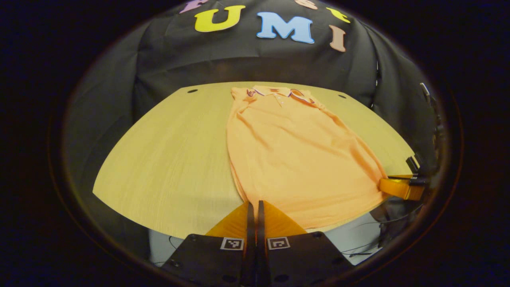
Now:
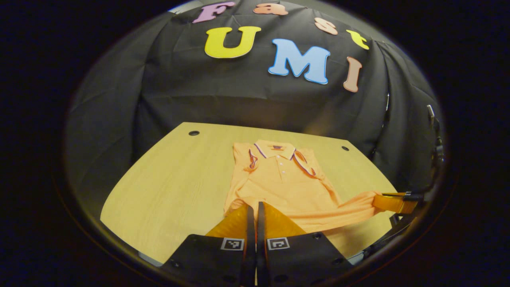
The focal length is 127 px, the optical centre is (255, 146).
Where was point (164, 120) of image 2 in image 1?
[161, 92]
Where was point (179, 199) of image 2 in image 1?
[179, 133]
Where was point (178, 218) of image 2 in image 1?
[176, 148]
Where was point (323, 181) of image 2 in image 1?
[323, 110]
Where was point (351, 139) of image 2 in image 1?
[347, 92]
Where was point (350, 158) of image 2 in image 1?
[348, 102]
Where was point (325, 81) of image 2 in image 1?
[312, 41]
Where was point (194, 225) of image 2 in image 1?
[193, 150]
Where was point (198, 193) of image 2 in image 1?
[199, 125]
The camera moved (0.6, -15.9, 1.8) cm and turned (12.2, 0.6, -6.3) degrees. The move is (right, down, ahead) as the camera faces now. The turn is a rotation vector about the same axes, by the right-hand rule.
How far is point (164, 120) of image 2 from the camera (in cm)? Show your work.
Match in image 1: (161, 92)
Lens distortion: too large to triangulate
Depth by eye ≈ 78.8 cm
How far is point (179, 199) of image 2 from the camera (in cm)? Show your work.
Match in image 1: (179, 133)
Lens distortion: too large to triangulate
Depth by eye ≈ 27.0 cm
